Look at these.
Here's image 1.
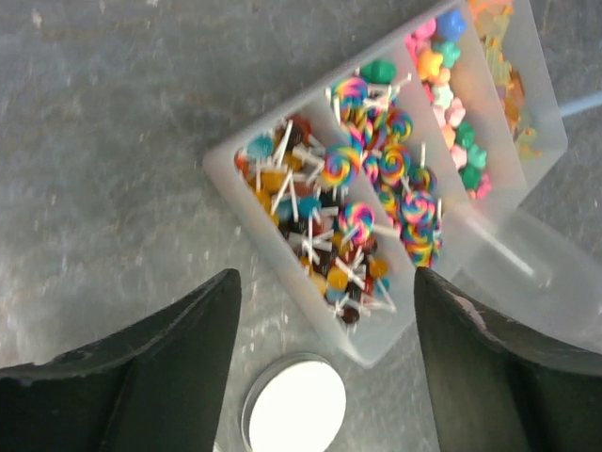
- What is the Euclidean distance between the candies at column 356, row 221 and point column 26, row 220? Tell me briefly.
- 18.9 cm or so.
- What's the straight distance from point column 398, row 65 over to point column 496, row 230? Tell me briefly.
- 15.5 cm
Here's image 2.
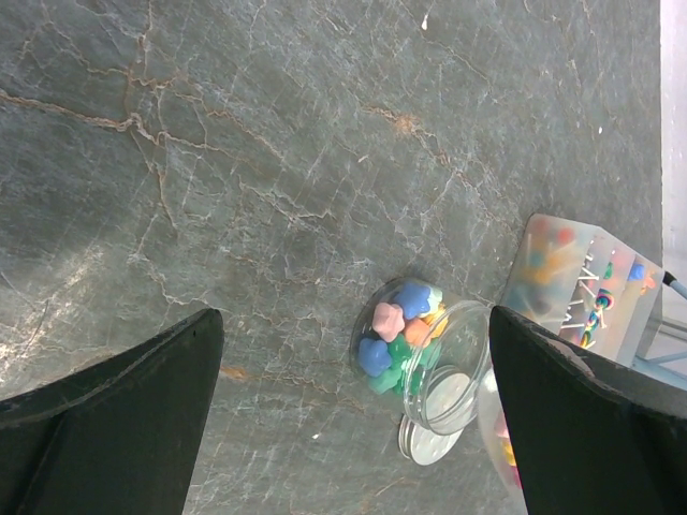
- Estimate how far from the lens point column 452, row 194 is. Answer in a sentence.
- Point column 452, row 194 sits about 32.0 cm away.
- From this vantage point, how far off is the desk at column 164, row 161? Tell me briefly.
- Depth: 18.8 cm.
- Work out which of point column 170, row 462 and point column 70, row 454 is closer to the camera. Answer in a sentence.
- Point column 70, row 454 is nearer the lens.
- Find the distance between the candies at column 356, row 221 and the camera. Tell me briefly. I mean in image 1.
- Around 27.4 cm.
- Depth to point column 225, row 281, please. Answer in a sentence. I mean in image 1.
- The camera is 13.2 cm from point column 225, row 281.
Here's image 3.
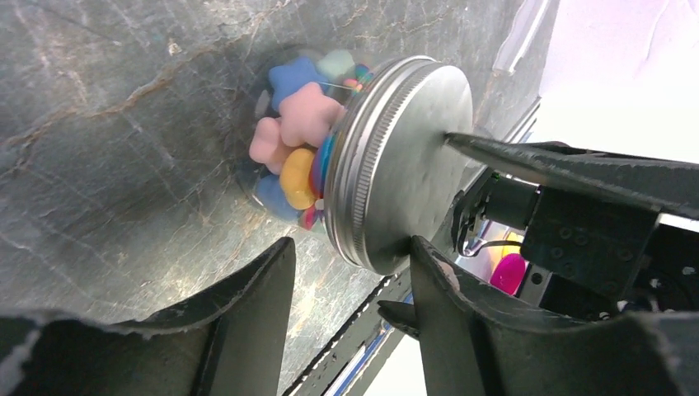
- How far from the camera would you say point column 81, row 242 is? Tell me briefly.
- 10.6 cm from the camera.
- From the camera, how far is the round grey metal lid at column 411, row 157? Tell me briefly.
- 11.8 cm, roughly.
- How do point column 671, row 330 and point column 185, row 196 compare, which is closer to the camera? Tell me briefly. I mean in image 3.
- Point column 671, row 330, it seems.
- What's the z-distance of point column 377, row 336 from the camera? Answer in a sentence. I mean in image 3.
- I'd say 33.8 cm.
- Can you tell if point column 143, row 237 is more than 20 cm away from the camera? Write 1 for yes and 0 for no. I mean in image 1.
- 1
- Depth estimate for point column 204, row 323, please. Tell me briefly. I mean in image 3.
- Maybe 6.4 cm.
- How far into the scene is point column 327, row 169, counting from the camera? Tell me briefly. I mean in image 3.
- 11.0 cm from the camera.
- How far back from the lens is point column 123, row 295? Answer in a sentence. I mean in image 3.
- The depth is 12.2 cm.
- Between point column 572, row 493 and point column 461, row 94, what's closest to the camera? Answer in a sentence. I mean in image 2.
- Point column 572, row 493 sits closer.
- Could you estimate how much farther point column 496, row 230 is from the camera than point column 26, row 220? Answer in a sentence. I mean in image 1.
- I'd say 9.8 cm.
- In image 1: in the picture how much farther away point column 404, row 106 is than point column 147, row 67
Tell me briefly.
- Close to 4.9 cm.
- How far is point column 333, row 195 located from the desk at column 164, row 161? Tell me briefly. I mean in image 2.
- Looks like 9.1 cm.
